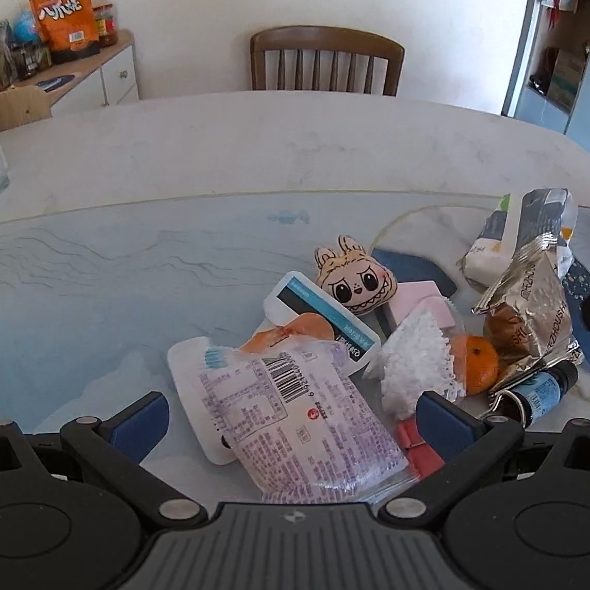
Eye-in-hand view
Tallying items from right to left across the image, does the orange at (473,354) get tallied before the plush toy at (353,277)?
yes
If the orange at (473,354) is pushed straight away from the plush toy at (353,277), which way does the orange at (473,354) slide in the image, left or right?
right
